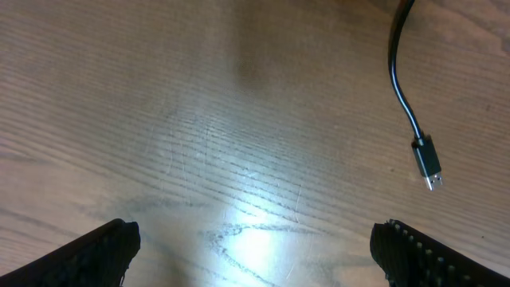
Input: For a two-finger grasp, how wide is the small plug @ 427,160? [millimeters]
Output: 17 millimeters
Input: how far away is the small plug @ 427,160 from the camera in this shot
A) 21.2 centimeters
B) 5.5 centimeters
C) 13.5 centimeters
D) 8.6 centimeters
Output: A
